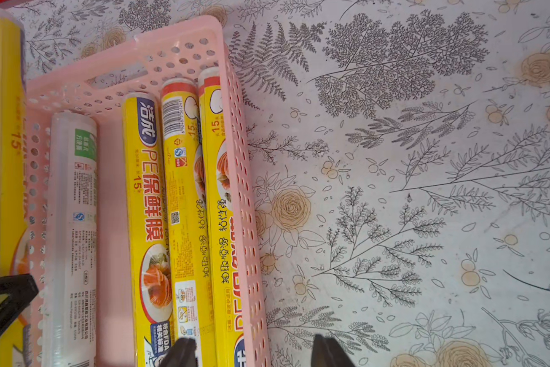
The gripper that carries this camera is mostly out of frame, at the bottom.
Prompt: To point the jaws dead-on at the pink basket at (173, 51), how much should they move horizontally and vertically in the gripper's own frame (cm)? Write numbers in words.
Response: Left seven centimetres, then up eight centimetres.

Prompt: How far is the pink basket at (173, 51) from where the picture was taken (cm)? Write numbers in words.
Response: Twenty-six centimetres.

